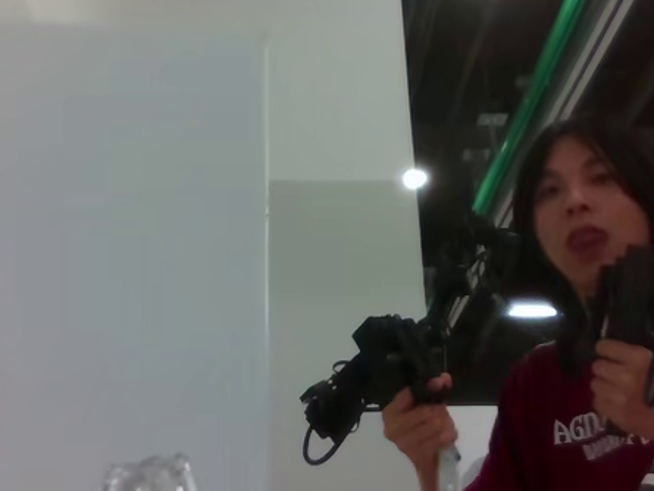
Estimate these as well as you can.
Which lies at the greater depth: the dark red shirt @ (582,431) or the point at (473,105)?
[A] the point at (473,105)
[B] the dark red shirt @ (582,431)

[A] the point at (473,105)

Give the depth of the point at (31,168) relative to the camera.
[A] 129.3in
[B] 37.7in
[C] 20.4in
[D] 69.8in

[B] 37.7in

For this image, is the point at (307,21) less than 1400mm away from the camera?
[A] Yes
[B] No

[B] No

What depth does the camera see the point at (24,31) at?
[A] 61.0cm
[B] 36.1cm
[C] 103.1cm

[C] 103.1cm

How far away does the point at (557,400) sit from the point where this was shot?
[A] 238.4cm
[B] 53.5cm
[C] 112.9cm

[C] 112.9cm

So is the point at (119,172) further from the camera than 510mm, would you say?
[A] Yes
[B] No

[A] Yes

